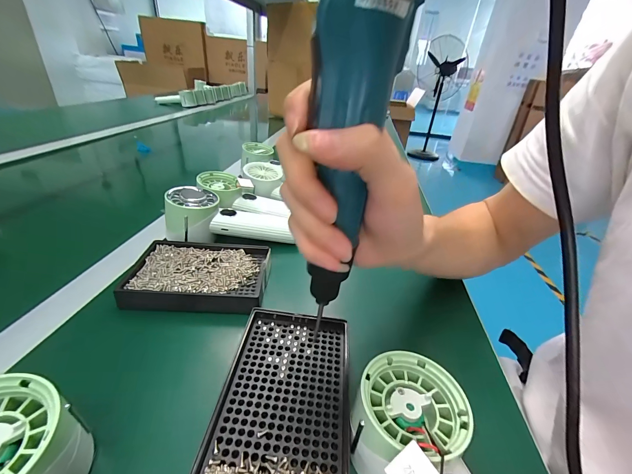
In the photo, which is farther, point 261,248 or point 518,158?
point 261,248

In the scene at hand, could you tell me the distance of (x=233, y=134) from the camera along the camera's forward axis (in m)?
1.744

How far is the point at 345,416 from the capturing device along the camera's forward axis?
0.202 meters

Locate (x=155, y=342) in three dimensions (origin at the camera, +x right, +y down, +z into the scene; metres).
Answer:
(-0.143, 0.093, 0.253)

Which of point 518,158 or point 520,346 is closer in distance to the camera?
point 518,158

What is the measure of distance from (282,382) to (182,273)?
0.551ft

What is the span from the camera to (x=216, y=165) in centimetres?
172.6

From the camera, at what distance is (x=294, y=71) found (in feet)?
3.830

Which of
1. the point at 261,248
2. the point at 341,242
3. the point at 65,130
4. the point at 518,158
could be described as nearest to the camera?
the point at 341,242

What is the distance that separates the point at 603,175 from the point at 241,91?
1765mm

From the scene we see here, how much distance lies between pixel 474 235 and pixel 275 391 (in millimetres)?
248

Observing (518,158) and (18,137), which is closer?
(518,158)

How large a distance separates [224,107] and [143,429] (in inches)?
58.48

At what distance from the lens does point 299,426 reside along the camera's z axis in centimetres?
19.2

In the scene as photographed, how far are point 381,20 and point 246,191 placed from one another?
13.37 inches

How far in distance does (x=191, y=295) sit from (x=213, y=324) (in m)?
0.036

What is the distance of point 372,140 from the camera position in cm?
13.1

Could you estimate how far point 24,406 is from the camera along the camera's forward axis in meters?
0.150

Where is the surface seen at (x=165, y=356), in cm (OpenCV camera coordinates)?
(-13.0, 10.3, 24.6)

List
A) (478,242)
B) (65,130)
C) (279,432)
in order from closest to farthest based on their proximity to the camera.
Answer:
(279,432) → (478,242) → (65,130)

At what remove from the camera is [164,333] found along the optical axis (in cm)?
26.1

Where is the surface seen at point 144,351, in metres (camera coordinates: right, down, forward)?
(-0.148, 0.099, 0.245)

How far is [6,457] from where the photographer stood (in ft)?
0.453
